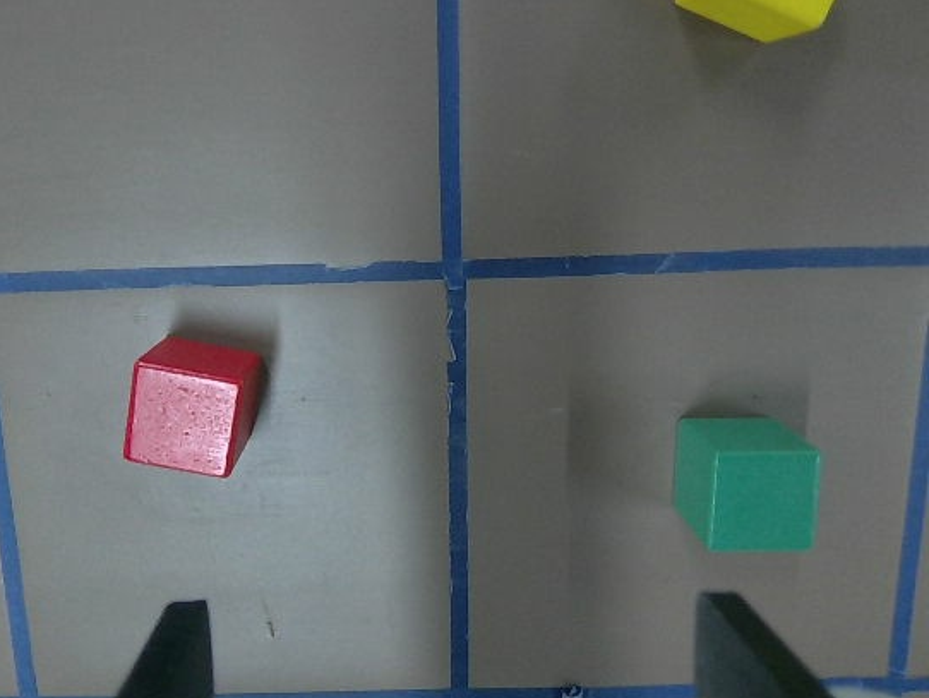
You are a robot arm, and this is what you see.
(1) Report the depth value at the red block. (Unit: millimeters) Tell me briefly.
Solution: Depth: 352 mm.
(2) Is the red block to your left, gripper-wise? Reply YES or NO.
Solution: YES.
